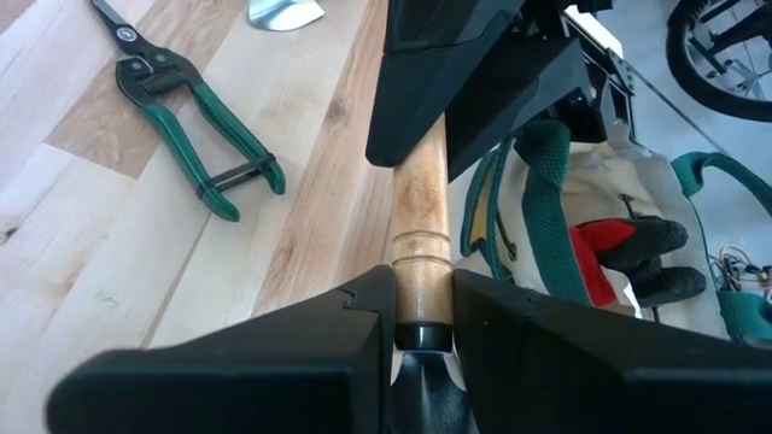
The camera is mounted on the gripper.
Input: The wooden handle width? Use metres.
Output: 0.015 meters.
Input: From where the camera stands, is the bag or the wooden handle closer?
Output: The wooden handle.
